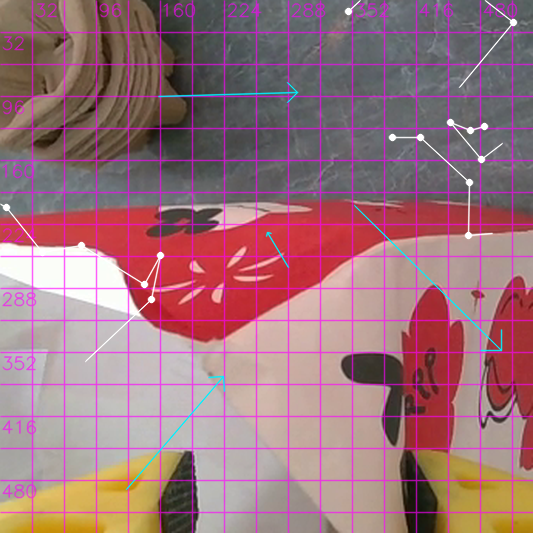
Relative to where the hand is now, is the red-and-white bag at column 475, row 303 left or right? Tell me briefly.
Looks like right.

